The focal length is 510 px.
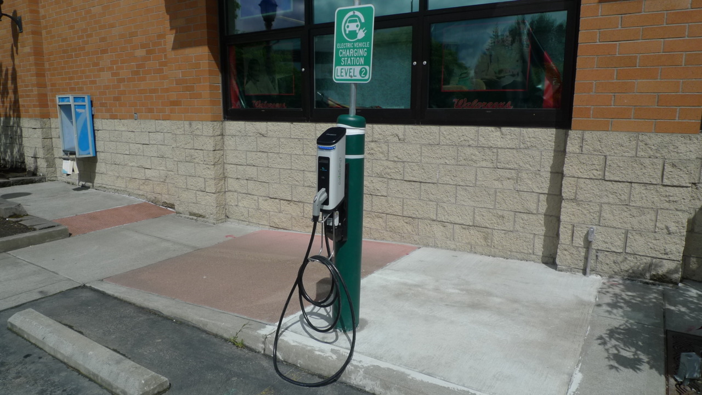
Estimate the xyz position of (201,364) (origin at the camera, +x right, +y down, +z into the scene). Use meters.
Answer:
(-1.12, 1.24, 3.78)

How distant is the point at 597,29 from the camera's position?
4750mm

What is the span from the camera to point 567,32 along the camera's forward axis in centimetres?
514

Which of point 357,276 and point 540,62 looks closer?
point 357,276

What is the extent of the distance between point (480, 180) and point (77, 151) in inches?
307

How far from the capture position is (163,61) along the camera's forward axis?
8.31m

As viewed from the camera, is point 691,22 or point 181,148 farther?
point 181,148

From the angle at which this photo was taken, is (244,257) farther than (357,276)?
Yes

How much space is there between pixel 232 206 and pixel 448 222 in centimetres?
359

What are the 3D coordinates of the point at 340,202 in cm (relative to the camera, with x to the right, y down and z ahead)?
(-8, 4, 363)

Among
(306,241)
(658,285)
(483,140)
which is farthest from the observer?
(306,241)

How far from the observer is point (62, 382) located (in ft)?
11.8

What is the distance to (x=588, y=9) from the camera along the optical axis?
4.77 m

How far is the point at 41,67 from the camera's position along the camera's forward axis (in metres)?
10.8

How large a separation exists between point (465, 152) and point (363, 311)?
2387 mm

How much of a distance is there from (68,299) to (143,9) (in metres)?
5.51

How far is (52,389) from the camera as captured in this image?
3.50m

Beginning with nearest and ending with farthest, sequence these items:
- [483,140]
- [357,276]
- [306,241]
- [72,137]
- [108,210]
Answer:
[357,276] → [483,140] → [306,241] → [108,210] → [72,137]

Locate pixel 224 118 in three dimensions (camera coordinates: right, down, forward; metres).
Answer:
(-1.98, -1.23, 7.88)

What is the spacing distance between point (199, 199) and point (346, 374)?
5177mm

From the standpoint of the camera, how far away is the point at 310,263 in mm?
5938

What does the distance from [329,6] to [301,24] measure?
0.50 m

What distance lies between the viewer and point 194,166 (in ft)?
26.0
